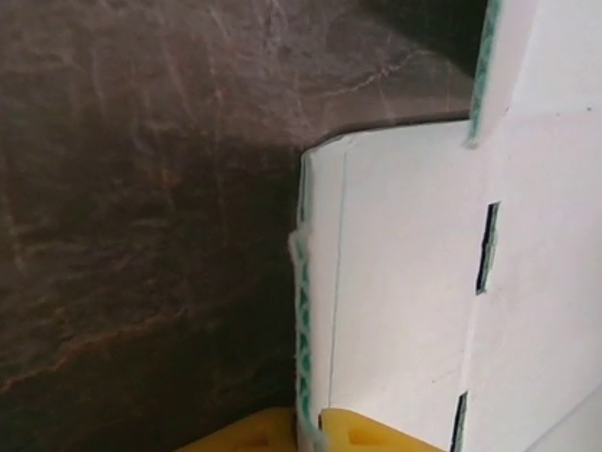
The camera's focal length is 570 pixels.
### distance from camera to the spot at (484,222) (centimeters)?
I'd estimate 11.5 cm.

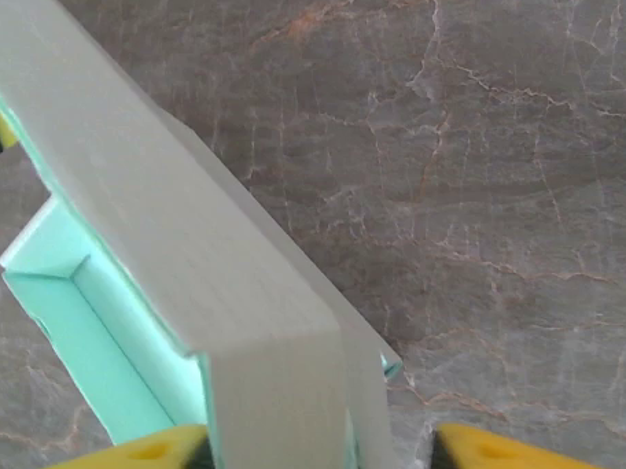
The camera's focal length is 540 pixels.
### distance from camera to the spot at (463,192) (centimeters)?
I'd estimate 21.8 cm.

